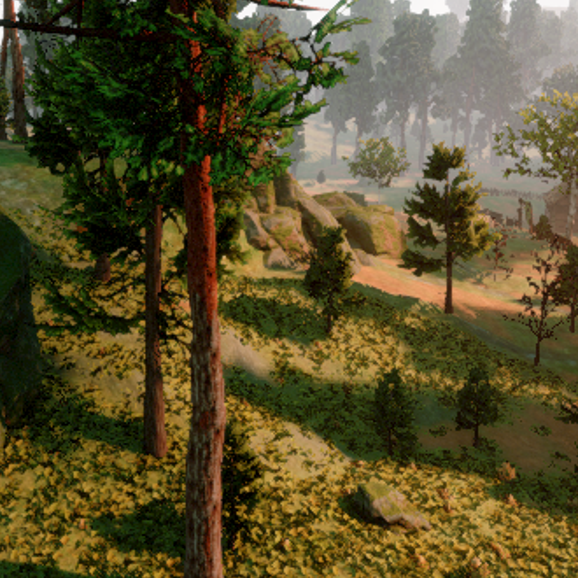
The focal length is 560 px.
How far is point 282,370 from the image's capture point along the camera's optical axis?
28878 millimetres

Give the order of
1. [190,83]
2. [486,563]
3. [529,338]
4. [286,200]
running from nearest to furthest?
[190,83] → [486,563] → [529,338] → [286,200]

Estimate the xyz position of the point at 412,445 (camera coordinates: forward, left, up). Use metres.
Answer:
(27.61, -5.08, -6.61)

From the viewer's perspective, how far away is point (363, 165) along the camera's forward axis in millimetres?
76286

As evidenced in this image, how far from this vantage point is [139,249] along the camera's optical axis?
60.1 ft

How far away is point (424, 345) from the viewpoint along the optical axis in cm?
3607

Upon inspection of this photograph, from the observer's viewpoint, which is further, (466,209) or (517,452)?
(466,209)

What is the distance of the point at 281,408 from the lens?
85.4ft

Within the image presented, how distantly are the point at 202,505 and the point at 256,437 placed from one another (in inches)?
358

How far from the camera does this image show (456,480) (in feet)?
80.4

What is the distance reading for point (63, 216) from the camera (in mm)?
14792

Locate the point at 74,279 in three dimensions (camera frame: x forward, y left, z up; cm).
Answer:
(2796, 1120, 50)

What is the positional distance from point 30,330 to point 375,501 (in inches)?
496

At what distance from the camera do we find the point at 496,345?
3973 cm

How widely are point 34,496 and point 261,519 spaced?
21.8 ft

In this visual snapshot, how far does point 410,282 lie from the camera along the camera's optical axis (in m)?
48.9

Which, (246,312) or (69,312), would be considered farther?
(246,312)

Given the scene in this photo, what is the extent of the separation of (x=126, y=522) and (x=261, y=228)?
29868mm

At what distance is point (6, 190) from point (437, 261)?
2969 cm

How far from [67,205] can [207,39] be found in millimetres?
10063

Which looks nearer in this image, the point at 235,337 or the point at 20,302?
the point at 20,302

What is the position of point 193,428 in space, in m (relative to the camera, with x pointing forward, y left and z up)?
(12.57, 2.16, -2.94)

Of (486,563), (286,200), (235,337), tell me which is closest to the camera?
(486,563)
